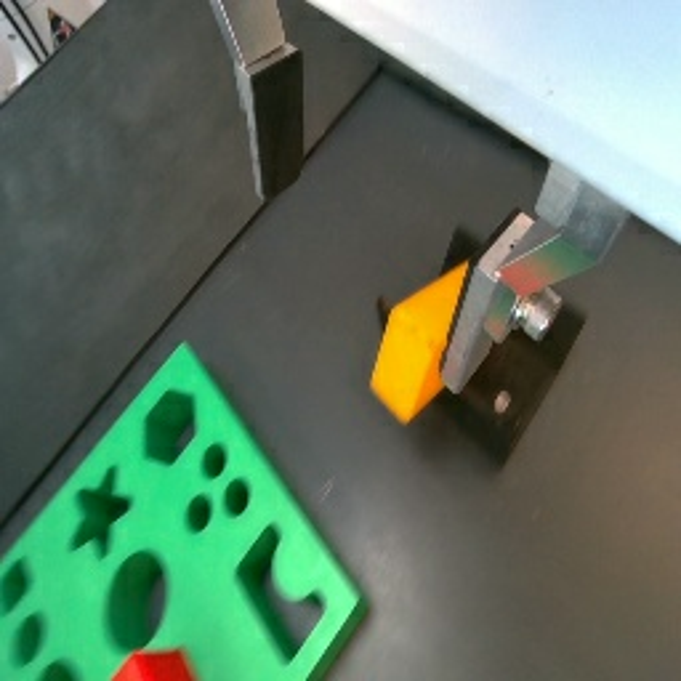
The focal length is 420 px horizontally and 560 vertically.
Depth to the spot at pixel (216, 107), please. ~17.7 inches.
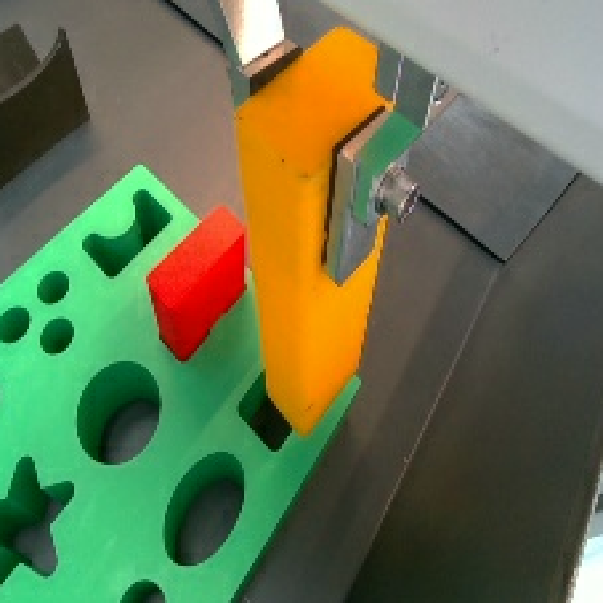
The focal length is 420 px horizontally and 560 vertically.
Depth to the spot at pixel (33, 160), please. ~15.7 inches.
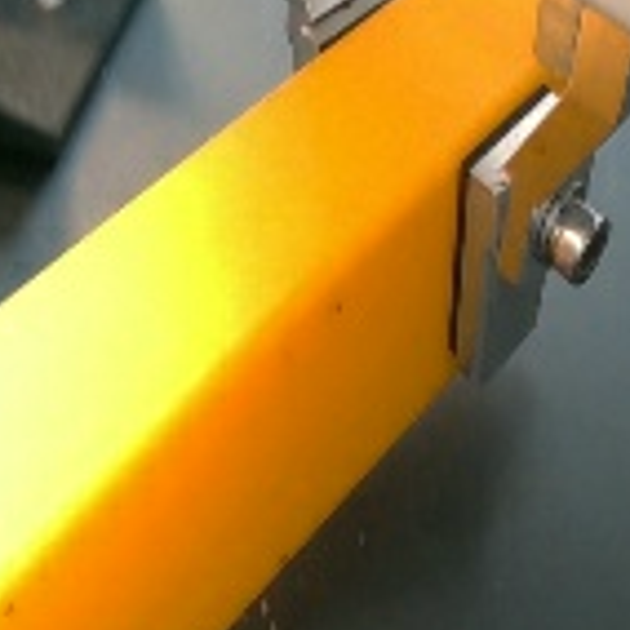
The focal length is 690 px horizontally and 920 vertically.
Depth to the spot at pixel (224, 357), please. ~4.4 inches.
